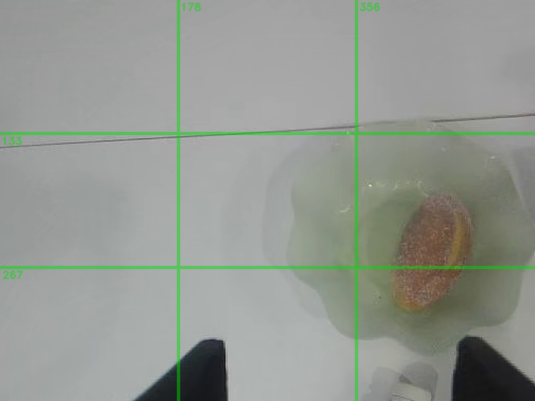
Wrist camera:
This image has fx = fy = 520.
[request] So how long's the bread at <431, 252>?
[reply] My estimate is 11.4 centimeters.
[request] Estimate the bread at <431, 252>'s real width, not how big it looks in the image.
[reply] I'd put it at 6.0 centimeters.
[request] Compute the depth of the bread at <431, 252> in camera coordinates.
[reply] Maybe 44.7 centimeters.
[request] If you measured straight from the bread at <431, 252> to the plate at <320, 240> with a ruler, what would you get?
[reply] Just about 10.4 centimeters.
